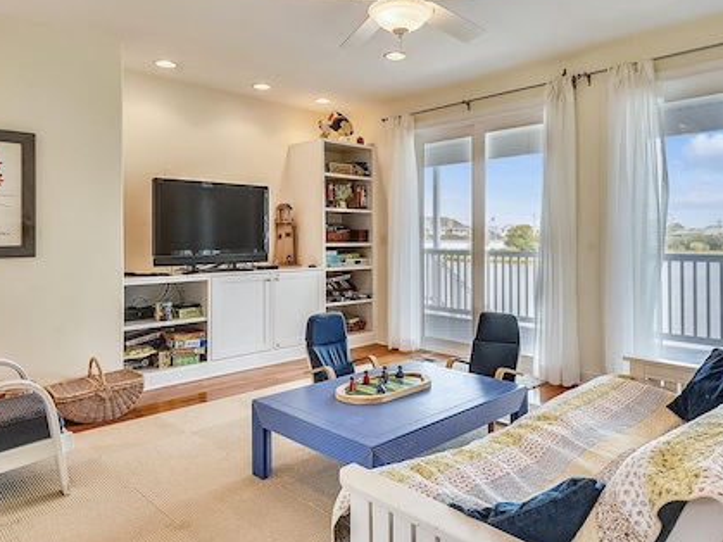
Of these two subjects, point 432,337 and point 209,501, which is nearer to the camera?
point 209,501

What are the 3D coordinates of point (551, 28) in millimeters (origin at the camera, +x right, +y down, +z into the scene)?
(1369, -1748, 3645)

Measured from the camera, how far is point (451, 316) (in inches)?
218

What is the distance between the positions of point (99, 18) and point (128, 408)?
106 inches

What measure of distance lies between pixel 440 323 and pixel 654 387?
3.07 meters

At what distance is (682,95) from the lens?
370cm

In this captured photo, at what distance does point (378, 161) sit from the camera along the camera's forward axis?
6039mm

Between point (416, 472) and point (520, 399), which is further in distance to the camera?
point (520, 399)

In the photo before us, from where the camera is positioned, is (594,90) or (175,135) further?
(175,135)

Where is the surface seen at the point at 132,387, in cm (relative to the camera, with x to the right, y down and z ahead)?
(-160, 80, 389)

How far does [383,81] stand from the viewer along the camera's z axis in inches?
199

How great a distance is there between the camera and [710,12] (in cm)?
336

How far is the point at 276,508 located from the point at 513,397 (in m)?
1.34

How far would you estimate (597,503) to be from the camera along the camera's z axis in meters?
1.10

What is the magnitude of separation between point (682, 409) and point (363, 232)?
4.25 m

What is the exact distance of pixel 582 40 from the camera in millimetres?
3878

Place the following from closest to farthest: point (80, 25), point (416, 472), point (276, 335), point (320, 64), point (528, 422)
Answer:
point (416, 472) < point (528, 422) < point (80, 25) < point (320, 64) < point (276, 335)

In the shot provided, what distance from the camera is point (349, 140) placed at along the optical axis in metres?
5.94

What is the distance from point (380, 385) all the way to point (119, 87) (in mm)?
3073

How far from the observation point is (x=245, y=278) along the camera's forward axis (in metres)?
5.07

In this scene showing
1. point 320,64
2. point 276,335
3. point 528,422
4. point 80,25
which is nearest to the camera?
point 528,422

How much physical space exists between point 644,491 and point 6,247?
3988 mm

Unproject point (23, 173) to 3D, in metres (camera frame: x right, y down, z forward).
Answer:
(-2.29, -0.67, 3.72)
